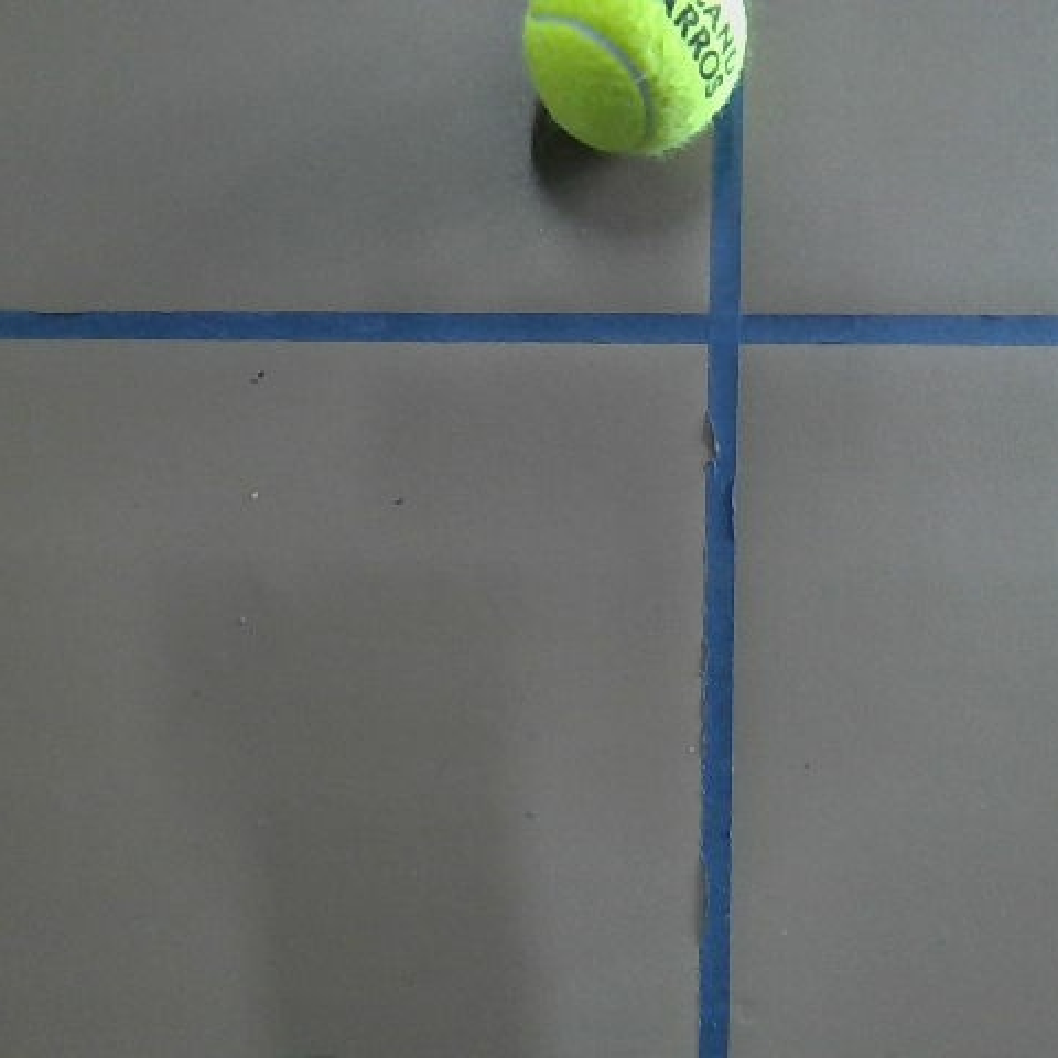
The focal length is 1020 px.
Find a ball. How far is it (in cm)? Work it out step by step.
Position in the image: (633, 76)
Edge pixels: (532, 78), (739, 78)
Span in pixels = 739 − 532 = 207 px
Physical span ≈ 6.3 cm
Depth = focal length × physical span / span in pixels = 1020 × 6.3 / 207 = 31.0 cm
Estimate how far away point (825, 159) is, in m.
0.346
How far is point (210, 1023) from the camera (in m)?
0.350
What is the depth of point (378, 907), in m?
0.349
